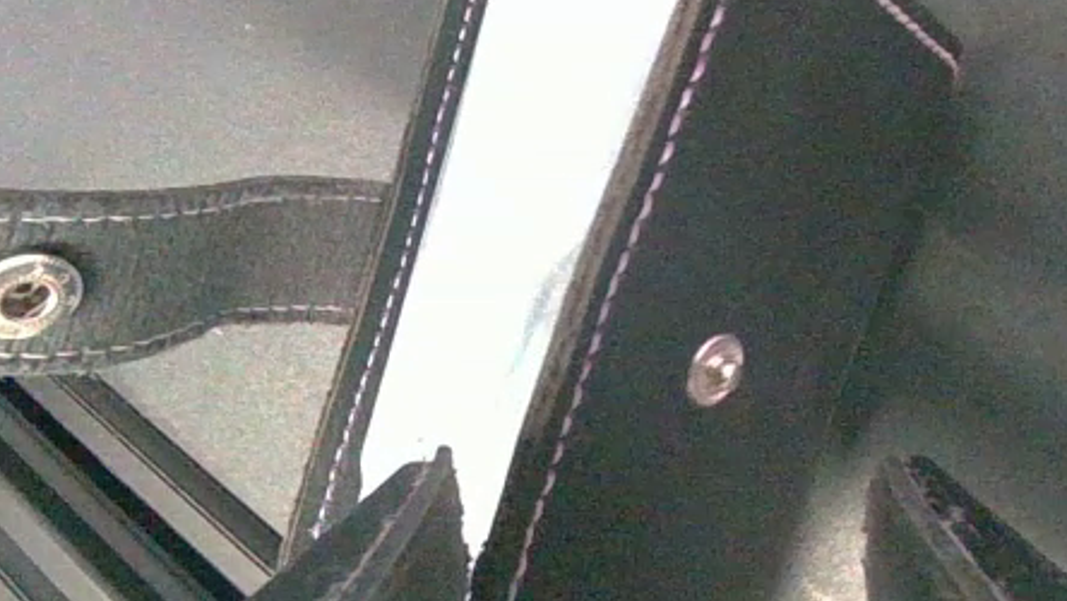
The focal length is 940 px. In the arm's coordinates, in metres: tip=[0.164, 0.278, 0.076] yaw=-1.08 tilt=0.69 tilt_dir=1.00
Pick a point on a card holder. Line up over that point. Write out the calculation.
Card holder: at (736, 256)
Going straight down, the gripper lands at: (759, 459)
Offset right in the image ≈ 0.002 m
Offset up in the image ≈ 0.026 m
Image right, in the arm's axes = (cos(yaw), sin(yaw)) = (cos(-1.08), sin(-1.08)) = (0.471, -0.882)
Image up, in the arm's axes = (-sin(yaw), cos(yaw)) = (0.882, 0.471)
Move = offset right × image right + offset up × image up = 0.002 × (0.471, -0.882) + 0.026 × (0.882, 0.471) = (0.024, 0.010) m
Goal = tip + move = (0.164, 0.278) + (0.024, 0.010) = (0.188, 0.288) m
Distance to move = √(0.024² + 0.010²) = 0.026 m
Lined up already (within 0.02 m)? 0.026 ≥ 0.02, so no
